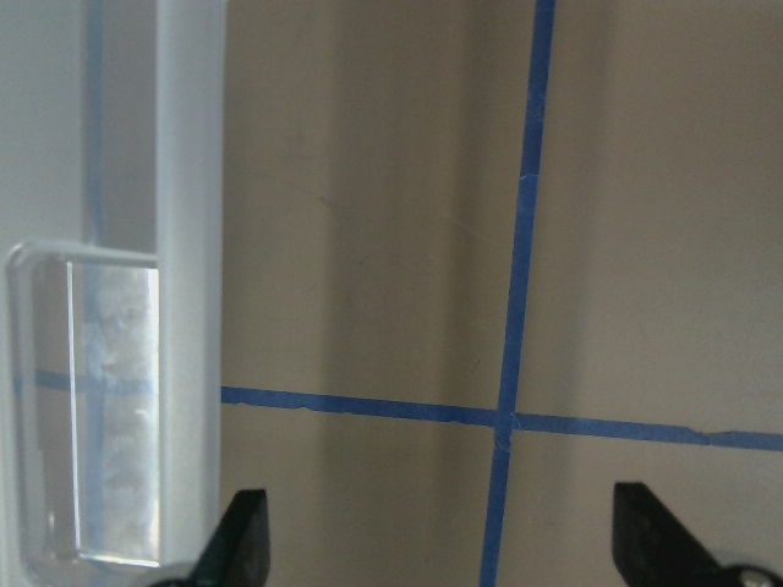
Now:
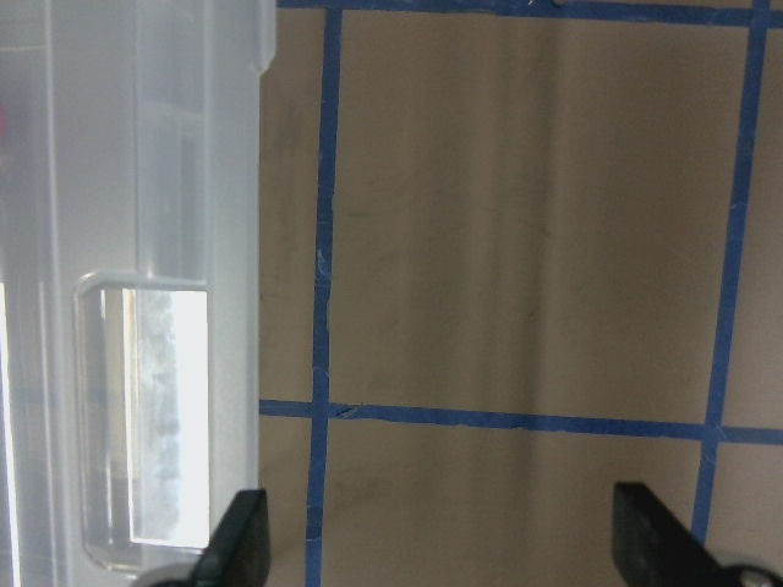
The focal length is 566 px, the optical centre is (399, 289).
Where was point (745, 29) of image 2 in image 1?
out of view
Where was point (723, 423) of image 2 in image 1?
[517, 410]
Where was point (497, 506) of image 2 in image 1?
[283, 491]
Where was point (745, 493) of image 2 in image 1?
[542, 484]
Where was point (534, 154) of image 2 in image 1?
[309, 117]
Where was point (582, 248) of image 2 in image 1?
[364, 219]
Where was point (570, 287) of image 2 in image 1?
[352, 261]
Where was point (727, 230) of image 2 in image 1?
[517, 202]
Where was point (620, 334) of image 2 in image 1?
[406, 312]
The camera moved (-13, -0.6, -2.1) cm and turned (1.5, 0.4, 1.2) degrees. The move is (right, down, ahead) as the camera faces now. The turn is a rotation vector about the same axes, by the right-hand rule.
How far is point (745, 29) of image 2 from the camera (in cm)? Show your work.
In image 1: out of view, so can't triangulate
Estimated depth ~ 31.3 cm
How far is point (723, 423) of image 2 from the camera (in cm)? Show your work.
In image 1: (517, 410)
Lens distortion: small
Without the rotation = (517, 410) rotated by (-1.5, -0.4, -1.2) degrees = (516, 423)
Parallax in x = 516 - 723 = -207 px
Pixels from centre = 516 - 399 = 117 px
Depth = (focal length * move right - pixels from centre * move ahead) / parallax = (566 * (-13) - 117 * (-2.1)) / (-207) = (-7358 - (-245.7)) / (-207) = -7112.3 / (-207) = 34.4 cm
